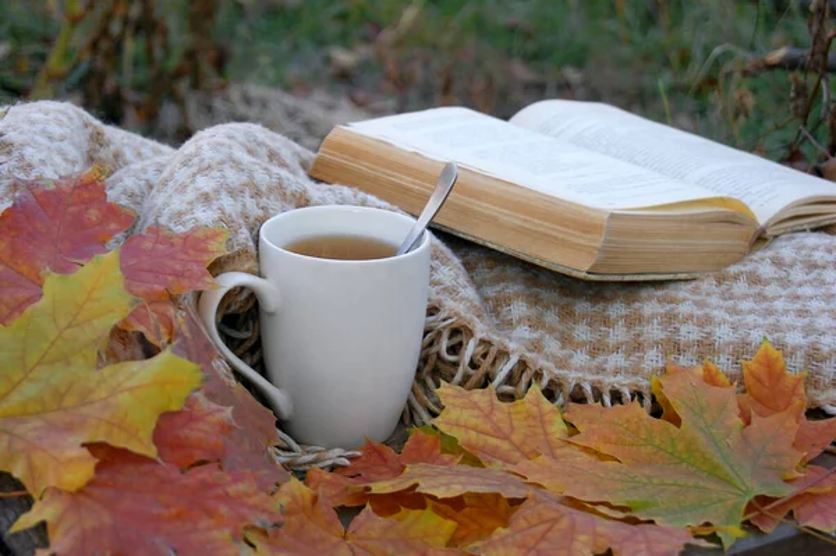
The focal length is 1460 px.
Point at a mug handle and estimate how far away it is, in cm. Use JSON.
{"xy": [265, 305], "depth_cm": 65.0}
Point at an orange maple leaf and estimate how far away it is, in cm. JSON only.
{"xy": [675, 459], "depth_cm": 60.3}
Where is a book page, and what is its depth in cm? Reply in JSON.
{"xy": [528, 158], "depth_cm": 80.9}
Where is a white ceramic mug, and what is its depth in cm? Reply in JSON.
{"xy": [335, 325], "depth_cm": 63.6}
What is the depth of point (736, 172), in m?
0.871
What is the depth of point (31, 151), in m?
0.663
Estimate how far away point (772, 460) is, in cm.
60.4
